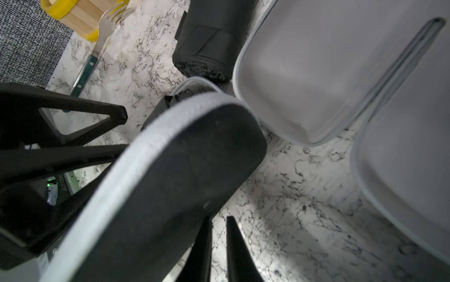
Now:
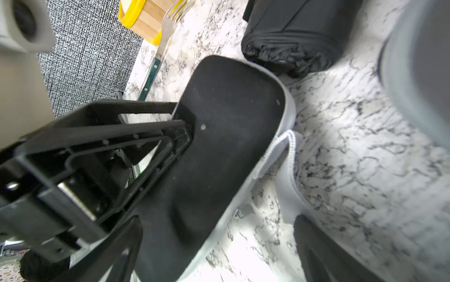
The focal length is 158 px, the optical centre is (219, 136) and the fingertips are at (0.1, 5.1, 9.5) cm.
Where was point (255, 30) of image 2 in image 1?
[180, 50]
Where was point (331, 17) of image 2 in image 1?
[224, 52]
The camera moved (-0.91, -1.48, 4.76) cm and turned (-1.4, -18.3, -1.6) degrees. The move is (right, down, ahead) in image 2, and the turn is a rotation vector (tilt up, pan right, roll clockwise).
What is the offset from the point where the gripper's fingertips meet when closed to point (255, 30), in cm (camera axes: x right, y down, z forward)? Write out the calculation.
Match in image 1: (180, 50)
Lens distortion: small
Without the rotation = (180, 50) rotated by (1.4, 18.3, 1.6) degrees = (234, 47)
Disparity in x = 234 - 255 = -21 px
Pixels from centre = 234 - 219 = 15 px
Depth = (focal length × move right - pixels from centre × move ahead) / disparity = (158 × (-0.91) - 15 × 4.76) / (-21) = (-143.78 - 71.4) / (-21) = -215.18 / (-21) = 10.2 cm
Right of the camera ≈ 2.3 cm
Down from the camera ≈ -6.4 cm
From the fingertips = (right, down, depth) - fingertips = (2.3, -6.4, 10.2) - (0.1, 5.1, 9.5) = (2.2, -11.5, 0.7) cm
If I closed now, would that point be between the fingertips? no
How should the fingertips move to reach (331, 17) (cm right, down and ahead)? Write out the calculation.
Match in image 1: (224, 52)
Lens distortion: small
Without the rotation = (224, 52) rotated by (1.4, 18.3, 1.6) degrees = (280, 42)
Disparity in x = 280 - 331 = -51 px
Pixels from centre = 280 - 219 = 61 px
Depth = (focal length × move right - pixels from centre × move ahead) / disparity = (158 × (-0.91) - 61 × 4.76) / (-51) = (-143.78 - 290.36) / (-51) = -434.14 / (-51) = 8.5 cm
Right of the camera ≈ 6.1 cm
Down from the camera ≈ -6.0 cm
From the fingertips = (right, down, depth) - fingertips = (6.1, -6.0, 8.5) - (0.1, 5.1, 9.5) = (6.0, -11.1, -1.0) cm
If I closed now, would that point be between the fingertips? no
